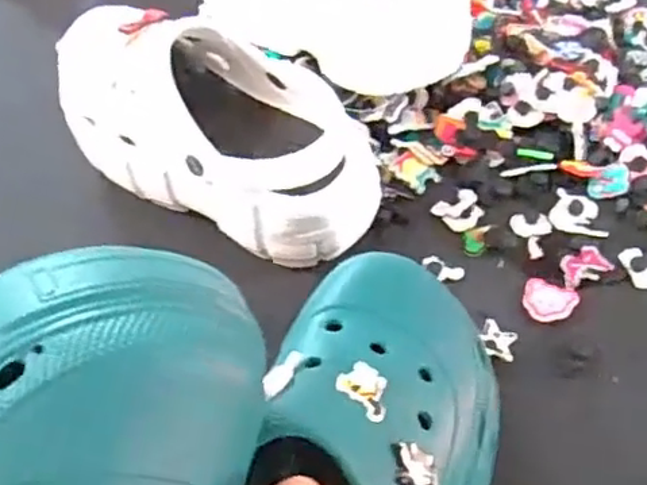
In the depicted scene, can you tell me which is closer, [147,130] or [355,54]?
[147,130]

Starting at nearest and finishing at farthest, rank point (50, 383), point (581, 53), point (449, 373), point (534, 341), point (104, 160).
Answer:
point (50, 383)
point (449, 373)
point (534, 341)
point (104, 160)
point (581, 53)

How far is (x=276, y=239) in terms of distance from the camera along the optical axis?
18.54 inches

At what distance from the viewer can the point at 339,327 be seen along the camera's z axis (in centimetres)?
35.9

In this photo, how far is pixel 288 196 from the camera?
45.8cm

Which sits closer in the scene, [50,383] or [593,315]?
[50,383]

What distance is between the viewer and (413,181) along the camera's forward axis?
543 mm

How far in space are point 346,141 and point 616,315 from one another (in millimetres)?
196

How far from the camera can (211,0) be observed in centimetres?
64.8

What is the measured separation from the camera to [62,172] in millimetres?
742

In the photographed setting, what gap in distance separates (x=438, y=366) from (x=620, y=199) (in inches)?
9.72

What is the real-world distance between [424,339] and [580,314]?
0.155m

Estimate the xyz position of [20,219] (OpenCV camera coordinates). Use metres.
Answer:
(-0.283, -0.021, 0.727)

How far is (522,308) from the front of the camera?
475 millimetres

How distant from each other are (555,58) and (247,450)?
1.486 ft

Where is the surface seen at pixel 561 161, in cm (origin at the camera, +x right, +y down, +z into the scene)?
(17.0, -5.8, 55.2)

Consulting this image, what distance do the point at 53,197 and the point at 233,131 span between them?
31.6 cm

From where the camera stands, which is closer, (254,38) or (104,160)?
(104,160)

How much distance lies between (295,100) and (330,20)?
0.091 metres

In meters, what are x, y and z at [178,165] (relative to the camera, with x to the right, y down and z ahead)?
(-0.091, -0.049, 0.490)

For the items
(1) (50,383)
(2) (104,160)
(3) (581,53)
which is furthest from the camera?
(3) (581,53)

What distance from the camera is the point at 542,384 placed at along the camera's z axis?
0.441m

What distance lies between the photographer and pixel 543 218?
0.522 m
